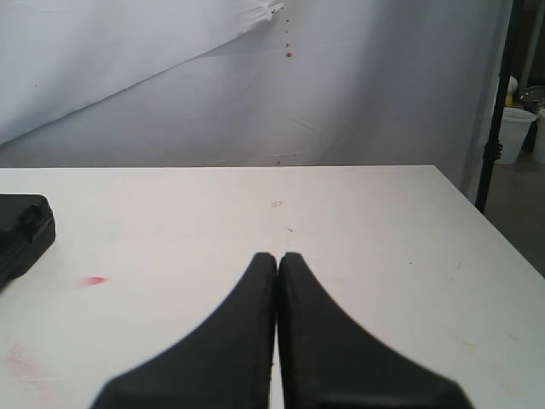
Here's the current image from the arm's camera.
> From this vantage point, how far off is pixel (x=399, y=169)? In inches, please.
~28.0 in
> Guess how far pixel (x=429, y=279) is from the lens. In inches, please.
~17.8 in
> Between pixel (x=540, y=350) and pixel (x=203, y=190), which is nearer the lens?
Pixel (x=540, y=350)
